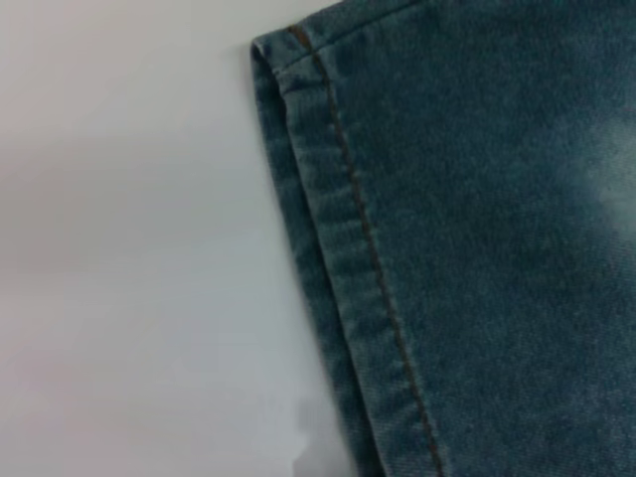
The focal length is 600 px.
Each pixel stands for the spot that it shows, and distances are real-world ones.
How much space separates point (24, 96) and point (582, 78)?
0.20 m

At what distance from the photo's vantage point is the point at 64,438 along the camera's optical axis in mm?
205

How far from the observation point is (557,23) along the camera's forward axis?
8.26 inches

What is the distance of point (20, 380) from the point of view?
0.682 ft

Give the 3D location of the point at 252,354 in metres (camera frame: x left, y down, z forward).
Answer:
(0.020, 0.038, 0.206)

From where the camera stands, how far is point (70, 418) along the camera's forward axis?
0.674ft

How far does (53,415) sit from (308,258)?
101mm

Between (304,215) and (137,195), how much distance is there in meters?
0.06

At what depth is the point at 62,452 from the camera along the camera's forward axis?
0.670 feet

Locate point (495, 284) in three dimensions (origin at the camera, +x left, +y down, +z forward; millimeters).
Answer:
(-62, 15, 206)

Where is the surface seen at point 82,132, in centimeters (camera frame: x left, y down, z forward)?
(8.1, -3.8, 21.6)

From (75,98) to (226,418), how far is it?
0.407ft

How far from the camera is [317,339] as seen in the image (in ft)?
0.67

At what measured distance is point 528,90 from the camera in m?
0.21

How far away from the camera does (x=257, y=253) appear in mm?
209

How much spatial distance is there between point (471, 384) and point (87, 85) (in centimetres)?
16.8

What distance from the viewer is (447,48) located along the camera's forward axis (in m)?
0.21

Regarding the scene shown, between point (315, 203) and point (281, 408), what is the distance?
0.232 feet
